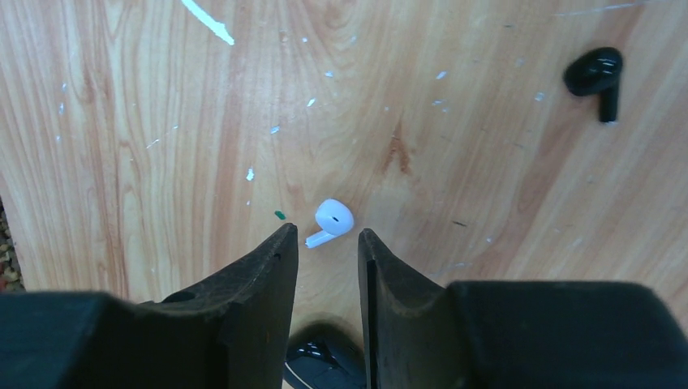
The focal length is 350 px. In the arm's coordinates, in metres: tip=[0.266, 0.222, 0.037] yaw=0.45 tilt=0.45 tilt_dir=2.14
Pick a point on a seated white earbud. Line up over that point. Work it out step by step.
Seated white earbud: at (333, 214)
Where the gripper would land: (330, 215)
Offset right in the image ≈ 0.000 m
Offset up in the image ≈ 0.001 m
Image right, in the arm's axes = (cos(yaw), sin(yaw)) = (cos(0.45), sin(0.45)) = (0.900, 0.435)
Image up, in the arm's axes = (-sin(yaw), cos(yaw)) = (-0.435, 0.900)
Move = offset right × image right + offset up × image up = 0.000 × (0.900, 0.435) + 0.001 × (-0.435, 0.900) = (0.000, 0.001) m
Target = tip + move = (0.266, 0.222) + (0.000, 0.001) = (0.266, 0.223) m
Distance to move = √(0.000² + 0.001²) = 0.001 m
Lined up already (within 0.02 m)? 0.001 < 0.02, so yes
